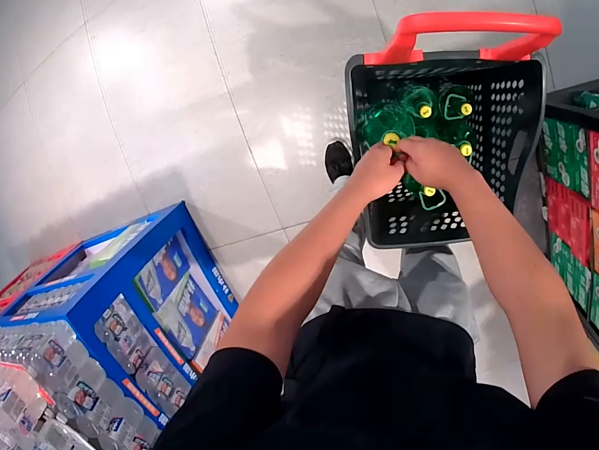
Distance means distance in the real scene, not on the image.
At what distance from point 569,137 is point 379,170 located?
719 millimetres

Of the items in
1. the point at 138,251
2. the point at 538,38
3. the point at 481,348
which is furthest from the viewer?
the point at 138,251

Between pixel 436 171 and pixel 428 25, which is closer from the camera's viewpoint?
pixel 428 25

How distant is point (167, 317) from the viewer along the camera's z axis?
4.083 feet

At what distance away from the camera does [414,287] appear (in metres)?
0.692

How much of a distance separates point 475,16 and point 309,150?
941mm

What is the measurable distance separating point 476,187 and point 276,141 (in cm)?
92.7

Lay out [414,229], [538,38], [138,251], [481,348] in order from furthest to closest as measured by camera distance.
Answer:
[138,251], [414,229], [481,348], [538,38]

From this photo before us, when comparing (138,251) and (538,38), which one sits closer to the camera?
(538,38)

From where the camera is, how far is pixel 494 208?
1.298 feet

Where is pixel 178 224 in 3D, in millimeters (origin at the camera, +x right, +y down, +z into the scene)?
(-509, 8, 1392)

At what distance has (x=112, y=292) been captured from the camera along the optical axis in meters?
0.939

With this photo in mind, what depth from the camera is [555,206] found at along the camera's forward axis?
0.972 meters

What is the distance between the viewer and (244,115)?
4.073ft

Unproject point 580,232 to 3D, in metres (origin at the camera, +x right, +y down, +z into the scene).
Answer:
(0.853, 0.052, 0.812)

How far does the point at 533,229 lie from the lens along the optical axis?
123.4cm

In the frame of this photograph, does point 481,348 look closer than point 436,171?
No

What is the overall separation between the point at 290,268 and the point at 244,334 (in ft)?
0.307

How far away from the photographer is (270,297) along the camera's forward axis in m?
0.368

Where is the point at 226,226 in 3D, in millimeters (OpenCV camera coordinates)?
(-309, 9, 1441)

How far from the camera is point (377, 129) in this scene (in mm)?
664

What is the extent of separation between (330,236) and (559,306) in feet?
0.935

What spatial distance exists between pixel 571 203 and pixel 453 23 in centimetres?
85.5
